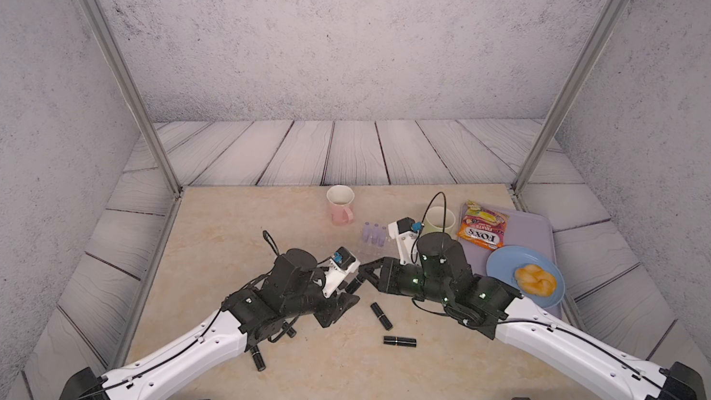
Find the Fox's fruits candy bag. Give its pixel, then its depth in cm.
(481, 227), 107.9 cm
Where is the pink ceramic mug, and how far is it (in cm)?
(341, 197), 108.6 cm
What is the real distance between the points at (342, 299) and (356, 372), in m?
0.265
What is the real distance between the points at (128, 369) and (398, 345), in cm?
61.3
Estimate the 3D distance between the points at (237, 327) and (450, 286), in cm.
32.8
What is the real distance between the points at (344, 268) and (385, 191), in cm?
62.2
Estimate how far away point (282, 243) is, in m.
1.089
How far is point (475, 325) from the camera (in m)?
0.536
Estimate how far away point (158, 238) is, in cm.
116.1
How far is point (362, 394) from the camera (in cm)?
81.9
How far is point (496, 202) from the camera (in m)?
1.204
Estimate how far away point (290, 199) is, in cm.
121.6
